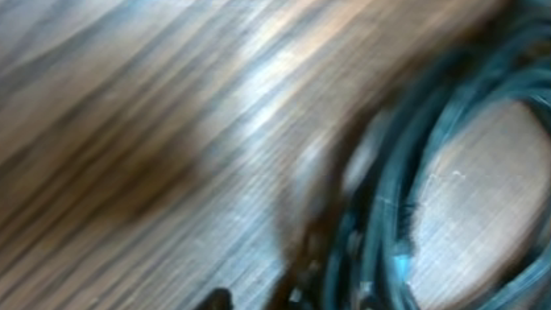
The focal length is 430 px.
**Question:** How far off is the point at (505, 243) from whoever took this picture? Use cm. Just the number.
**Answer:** 16.2

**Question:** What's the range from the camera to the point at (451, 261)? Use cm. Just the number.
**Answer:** 15.6

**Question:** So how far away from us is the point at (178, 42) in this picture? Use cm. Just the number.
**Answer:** 11.2

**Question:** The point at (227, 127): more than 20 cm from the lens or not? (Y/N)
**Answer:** N

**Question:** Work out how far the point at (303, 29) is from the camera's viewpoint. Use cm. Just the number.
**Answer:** 12.1

